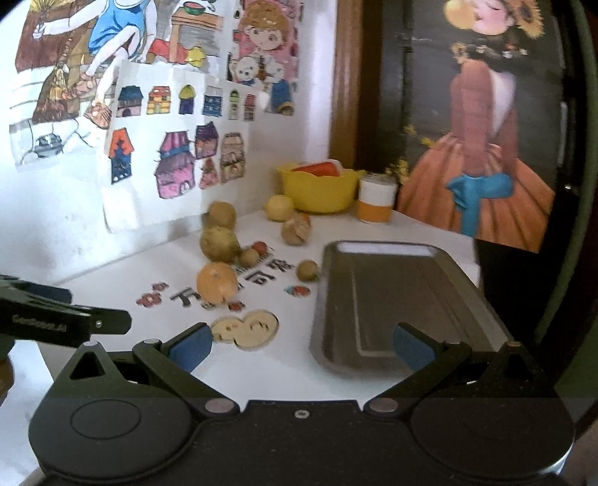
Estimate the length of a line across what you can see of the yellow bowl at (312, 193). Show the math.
Real size: about 16.5 cm
Edge pixels: (284, 186), (355, 193)
Apparent size = sqrt((355 - 284)^2 + (193 - 186)^2) = 71 px
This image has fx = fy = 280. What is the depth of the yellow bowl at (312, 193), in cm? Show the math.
Depth = focal length * real size / apparent size = 280 * 16.5 / 71 = 65.1 cm
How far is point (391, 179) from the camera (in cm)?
57.3
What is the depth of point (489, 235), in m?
0.84
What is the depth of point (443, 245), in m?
0.53
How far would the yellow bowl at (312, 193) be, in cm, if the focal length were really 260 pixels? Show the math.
Depth = focal length * real size / apparent size = 260 * 16.5 / 71 = 60.4 cm
